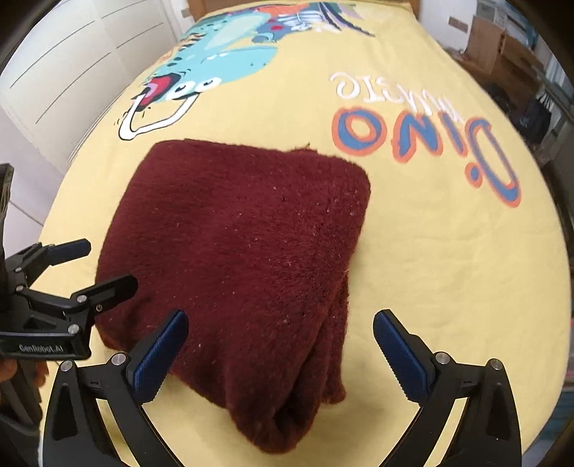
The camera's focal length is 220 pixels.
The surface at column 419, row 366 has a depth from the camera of 61 mm.
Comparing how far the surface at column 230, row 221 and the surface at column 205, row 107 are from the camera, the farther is the surface at column 205, row 107.
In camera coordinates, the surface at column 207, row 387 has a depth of 129 mm.
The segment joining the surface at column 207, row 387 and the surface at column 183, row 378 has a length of 19 mm.
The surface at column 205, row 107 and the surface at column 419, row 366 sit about 457 mm from each other.
